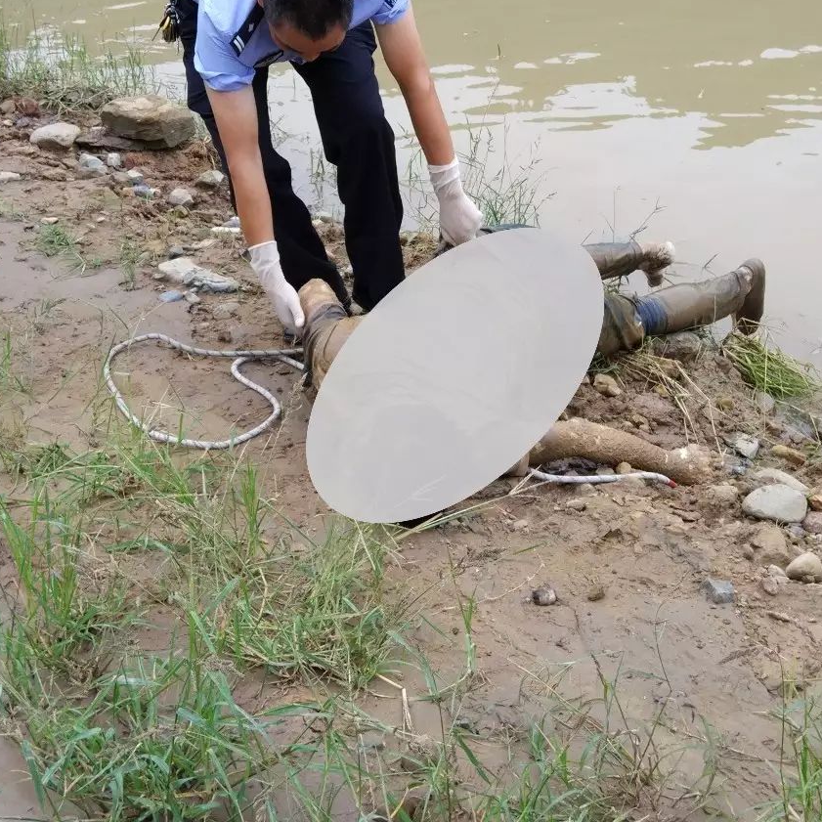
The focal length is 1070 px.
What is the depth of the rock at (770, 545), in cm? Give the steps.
Opposite edges: (770, 524), (770, 561)
Real size ~ 8.0 cm
Size in pixels = 561 - 524 = 37 px
Distance = focal length * real size / size in pixels = 1070 * 8.0 / 37 = 231.4 cm
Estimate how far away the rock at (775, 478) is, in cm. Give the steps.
Opposite edges: (750, 475), (806, 486)
Real size ~ 13.8 cm
Size in pixels = sqrt((806 - 750)**2 + (486 - 475)**2) = 57 px
Distance = focal length * real size / size in pixels = 1070 * 13.8 / 57 = 259.1 cm
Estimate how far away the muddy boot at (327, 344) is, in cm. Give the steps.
Opposite edges: (309, 281), (315, 397)
Real size ~ 29.2 cm
Size in pixels = sqrt((315 - 309)**2 + (397 - 281)**2) = 116 px
Distance = focal length * real size / size in pixels = 1070 * 29.2 / 116 = 269.3 cm
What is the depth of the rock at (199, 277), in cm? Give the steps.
Opposite edges: (160, 263), (239, 289)
Real size ~ 26.2 cm
Size in pixels = sqrt((239 - 160)**2 + (289 - 263)**2) = 83 px
Distance = focal length * real size / size in pixels = 1070 * 26.2 / 83 = 337.8 cm
